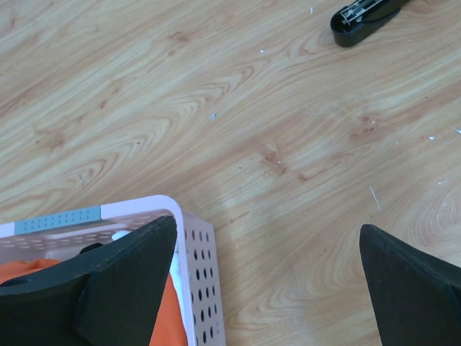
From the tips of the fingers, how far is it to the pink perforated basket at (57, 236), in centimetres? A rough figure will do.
22 centimetres

